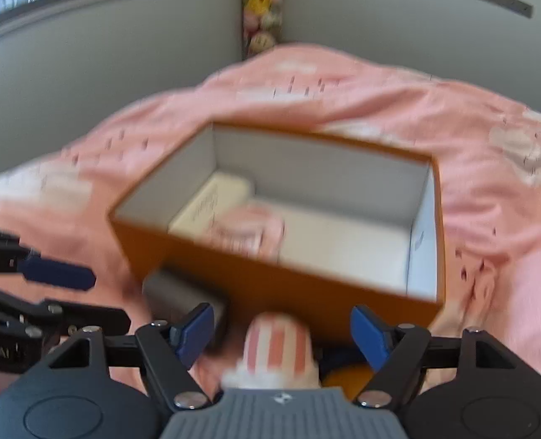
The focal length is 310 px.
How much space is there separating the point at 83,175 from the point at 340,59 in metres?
0.834

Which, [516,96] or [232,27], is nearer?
[516,96]

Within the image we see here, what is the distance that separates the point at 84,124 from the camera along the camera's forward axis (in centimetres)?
116.8

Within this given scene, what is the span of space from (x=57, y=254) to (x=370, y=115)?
19.50 inches

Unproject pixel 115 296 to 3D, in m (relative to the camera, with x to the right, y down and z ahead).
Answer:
(-0.158, 0.076, 0.287)

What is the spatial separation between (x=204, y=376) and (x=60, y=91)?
128.3 cm

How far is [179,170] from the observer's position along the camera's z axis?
1.149 ft

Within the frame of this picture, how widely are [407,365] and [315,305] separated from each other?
0.159 metres

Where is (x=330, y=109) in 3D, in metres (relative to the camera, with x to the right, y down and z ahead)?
(0.098, -0.184, 0.500)

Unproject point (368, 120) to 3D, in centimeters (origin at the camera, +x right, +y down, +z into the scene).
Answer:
(16.2, -16.8, 49.5)

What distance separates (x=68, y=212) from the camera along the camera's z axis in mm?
300

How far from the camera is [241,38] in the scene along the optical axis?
5.896 ft

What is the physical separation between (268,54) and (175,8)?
850 mm

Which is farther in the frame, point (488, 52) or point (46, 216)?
point (488, 52)

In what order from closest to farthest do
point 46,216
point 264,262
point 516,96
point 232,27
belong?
1. point 264,262
2. point 46,216
3. point 516,96
4. point 232,27

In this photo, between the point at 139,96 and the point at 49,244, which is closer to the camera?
the point at 49,244

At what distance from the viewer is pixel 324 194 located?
0.397 meters

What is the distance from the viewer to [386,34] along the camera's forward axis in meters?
1.380

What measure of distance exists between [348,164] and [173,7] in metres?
1.505

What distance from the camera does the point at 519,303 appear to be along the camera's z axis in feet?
0.652

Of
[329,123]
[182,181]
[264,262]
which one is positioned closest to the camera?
[264,262]

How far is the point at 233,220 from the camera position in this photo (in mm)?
327

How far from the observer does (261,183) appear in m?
0.416
